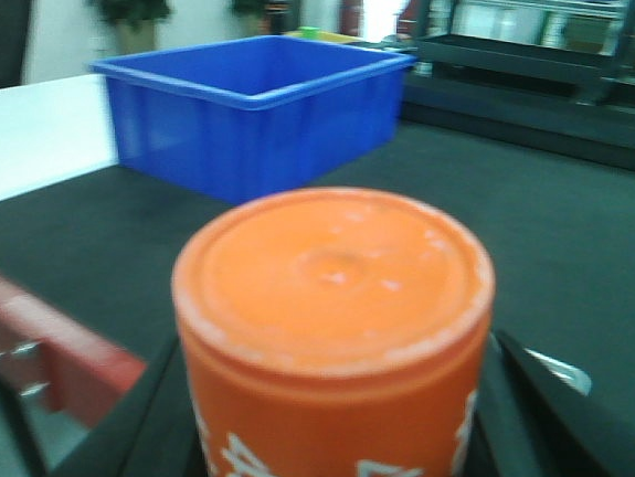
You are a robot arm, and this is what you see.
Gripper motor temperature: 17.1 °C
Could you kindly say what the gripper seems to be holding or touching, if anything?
Apparently an orange cylindrical object
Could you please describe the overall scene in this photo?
A large orange cylinder with white markings on its side fills the foreground, close to the camera. Behind it, a blue plastic bin sits on a dark surface, with a red bar at the left. The background is blurry and includes what look like potted plants and dark shelving or frames.
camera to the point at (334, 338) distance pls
In this image, the depth of the point at (334, 338) is roughly 73 mm.
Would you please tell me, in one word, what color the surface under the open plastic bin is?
Black
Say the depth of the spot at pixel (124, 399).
From the lens, the spot at pixel (124, 399) is about 99 mm away.
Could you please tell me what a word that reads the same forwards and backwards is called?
A palindrome
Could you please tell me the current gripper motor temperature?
The gripper motor temperature is 17.1 °C.
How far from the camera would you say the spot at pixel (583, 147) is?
In this image, the depth of the spot at pixel (583, 147) is roughly 1028 mm.
